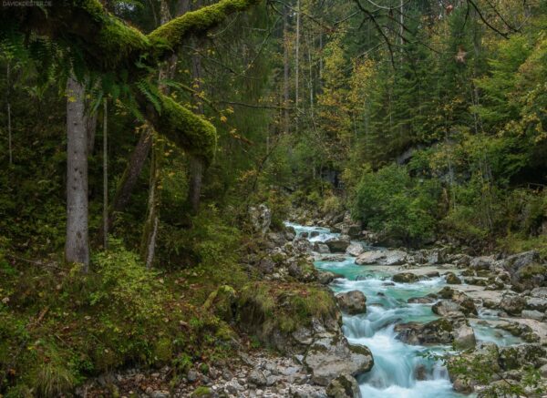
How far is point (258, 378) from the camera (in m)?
6.828
